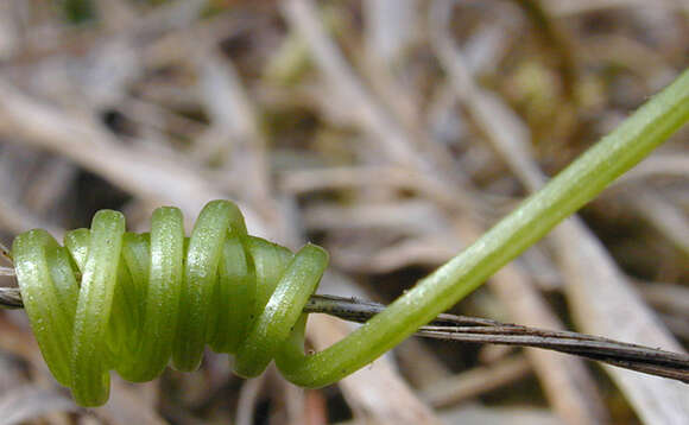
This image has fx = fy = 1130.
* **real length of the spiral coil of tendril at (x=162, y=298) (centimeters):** 1.2
